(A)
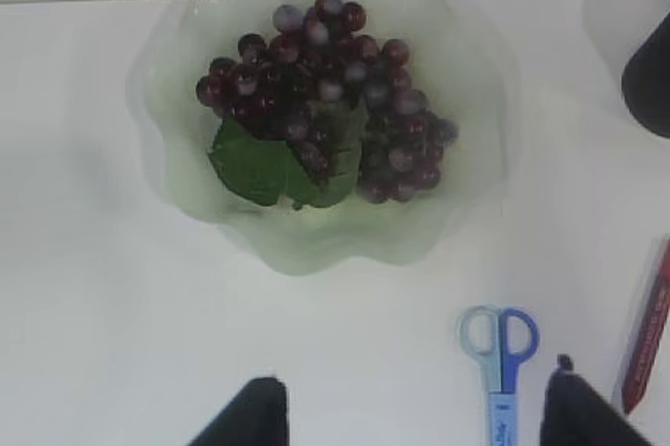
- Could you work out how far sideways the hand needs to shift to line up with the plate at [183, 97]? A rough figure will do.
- The lateral move that lines the hand up with the plate at [183, 97] is 14 cm to the left.
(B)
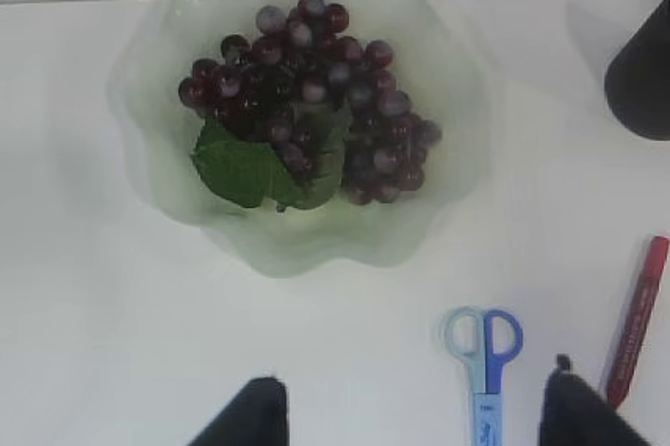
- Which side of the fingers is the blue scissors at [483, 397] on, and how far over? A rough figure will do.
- The sideways correction needed to align the end effector with the blue scissors at [483, 397] is 5 cm to the right.
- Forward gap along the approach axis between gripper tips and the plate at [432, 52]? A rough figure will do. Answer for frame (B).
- The remaining forward travel before the fingers are even with the plate at [432, 52] is 42 cm.
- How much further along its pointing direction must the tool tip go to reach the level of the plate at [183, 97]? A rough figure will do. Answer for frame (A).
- The gripper's remaining advance to be level with the plate at [183, 97] is 36 cm.
